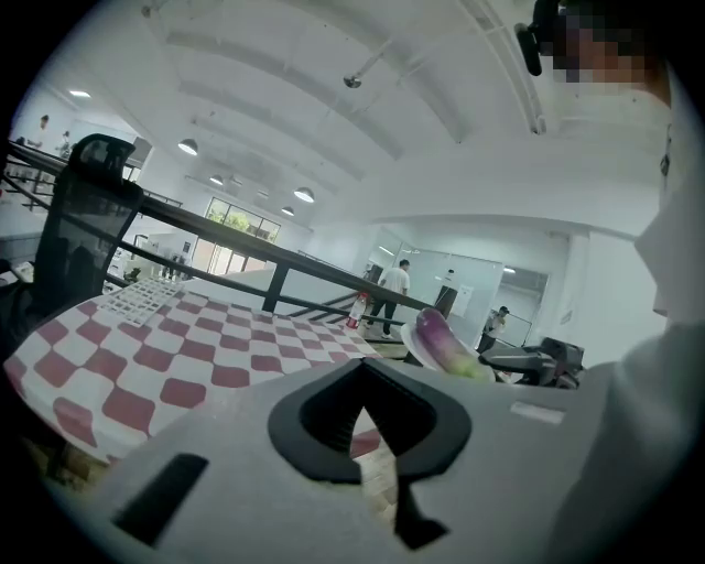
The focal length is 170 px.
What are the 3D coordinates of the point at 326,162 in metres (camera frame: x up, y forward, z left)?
(3.105, 3.787, 0.778)

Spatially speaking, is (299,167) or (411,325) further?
(299,167)

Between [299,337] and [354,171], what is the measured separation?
4550 millimetres

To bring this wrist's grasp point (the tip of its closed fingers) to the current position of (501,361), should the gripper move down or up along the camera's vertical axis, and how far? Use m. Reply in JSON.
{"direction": "down", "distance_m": 0.052}

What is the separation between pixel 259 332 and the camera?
535mm

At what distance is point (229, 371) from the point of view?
12.28 inches

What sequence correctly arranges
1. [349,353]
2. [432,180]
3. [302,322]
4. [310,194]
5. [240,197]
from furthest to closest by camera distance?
[240,197]
[310,194]
[432,180]
[302,322]
[349,353]

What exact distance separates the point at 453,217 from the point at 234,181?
6396mm

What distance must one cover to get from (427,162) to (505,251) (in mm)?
2484

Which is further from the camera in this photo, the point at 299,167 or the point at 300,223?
the point at 300,223

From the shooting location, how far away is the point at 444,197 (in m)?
2.153

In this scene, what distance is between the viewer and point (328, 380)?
7.8 cm

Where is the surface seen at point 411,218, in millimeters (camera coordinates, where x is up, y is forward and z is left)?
(1081, 2711, -955)

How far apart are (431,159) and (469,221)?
1552mm

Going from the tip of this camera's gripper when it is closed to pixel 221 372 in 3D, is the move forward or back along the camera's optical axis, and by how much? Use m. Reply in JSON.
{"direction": "forward", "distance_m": 0.186}

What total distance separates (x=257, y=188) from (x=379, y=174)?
4.149 m

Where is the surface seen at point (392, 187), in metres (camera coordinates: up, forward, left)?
(1.926, 3.138, -0.750)

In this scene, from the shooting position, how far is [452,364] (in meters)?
0.163

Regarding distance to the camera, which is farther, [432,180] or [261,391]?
[432,180]

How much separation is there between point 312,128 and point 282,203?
9.970ft

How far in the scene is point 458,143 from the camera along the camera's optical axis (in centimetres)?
209.3

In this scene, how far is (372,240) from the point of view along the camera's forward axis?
13.122 feet

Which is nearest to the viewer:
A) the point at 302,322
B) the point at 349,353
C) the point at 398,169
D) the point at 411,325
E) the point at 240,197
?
the point at 411,325

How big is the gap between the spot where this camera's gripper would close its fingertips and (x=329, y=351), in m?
0.570

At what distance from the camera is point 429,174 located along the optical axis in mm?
2482

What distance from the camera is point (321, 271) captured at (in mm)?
889

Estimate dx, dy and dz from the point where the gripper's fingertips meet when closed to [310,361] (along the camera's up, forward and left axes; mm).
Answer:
(-215, 397, 161)
